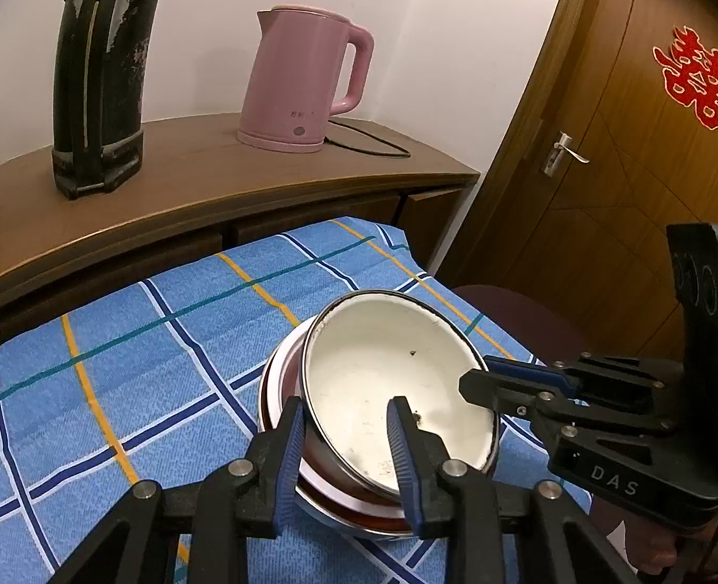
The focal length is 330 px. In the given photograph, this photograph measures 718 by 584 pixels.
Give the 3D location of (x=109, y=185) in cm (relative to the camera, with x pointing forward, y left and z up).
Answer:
(24.1, 24.6, 11.5)

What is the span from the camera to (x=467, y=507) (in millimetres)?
60

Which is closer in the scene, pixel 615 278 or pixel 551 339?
pixel 551 339

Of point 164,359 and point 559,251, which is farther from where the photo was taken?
point 559,251

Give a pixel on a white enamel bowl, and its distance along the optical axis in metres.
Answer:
[371, 380], 0.180 metres

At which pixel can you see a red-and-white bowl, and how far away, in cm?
(287, 380), 13.1 cm

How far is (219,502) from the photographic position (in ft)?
0.192

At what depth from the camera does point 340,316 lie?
0.158 m

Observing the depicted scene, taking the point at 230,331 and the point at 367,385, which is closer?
the point at 367,385

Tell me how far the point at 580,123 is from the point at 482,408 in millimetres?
980

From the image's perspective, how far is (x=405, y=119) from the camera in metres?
0.878

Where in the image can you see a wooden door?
[630, 143]

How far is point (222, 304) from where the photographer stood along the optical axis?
0.242 meters

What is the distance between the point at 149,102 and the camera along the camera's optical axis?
44.4 cm

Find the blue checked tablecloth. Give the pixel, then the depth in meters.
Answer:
(103, 380), 0.155 meters

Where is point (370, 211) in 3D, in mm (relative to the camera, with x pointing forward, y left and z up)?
(515, -19, 131)

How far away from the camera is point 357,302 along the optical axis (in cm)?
16.2

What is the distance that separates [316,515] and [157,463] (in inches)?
3.96

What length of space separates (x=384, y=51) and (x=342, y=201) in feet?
2.261

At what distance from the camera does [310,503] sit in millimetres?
104

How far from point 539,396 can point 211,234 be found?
0.314m
